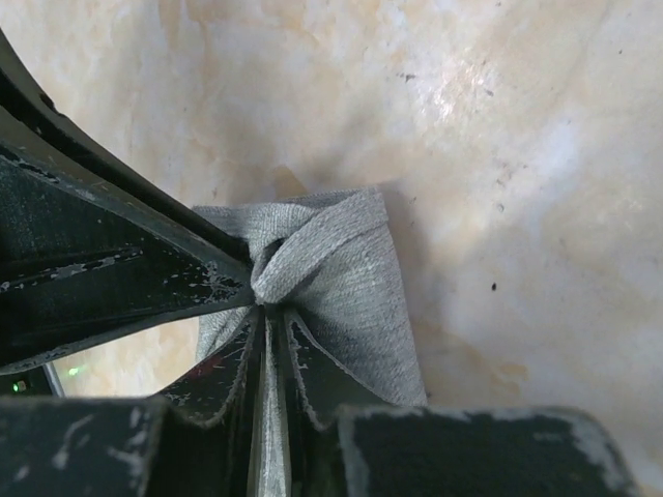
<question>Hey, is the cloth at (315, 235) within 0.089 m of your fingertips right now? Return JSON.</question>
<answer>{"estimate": true}</answer>
